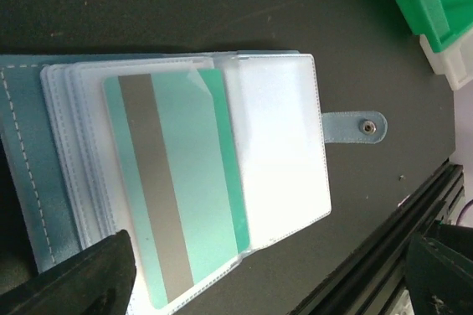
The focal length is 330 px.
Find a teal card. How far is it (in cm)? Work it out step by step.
Location: (170, 120)
Edges: (161, 73), (201, 279)
Span in pixels = sqrt((201 - 161)^2 + (279 - 73)^2) = 210 px
Physical span: about 8.4 cm
Distance = focal length * physical span / span in pixels = 330 * 8.4 / 210 = 13.2 cm
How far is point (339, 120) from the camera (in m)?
0.22
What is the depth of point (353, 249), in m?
0.28
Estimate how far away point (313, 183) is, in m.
0.19
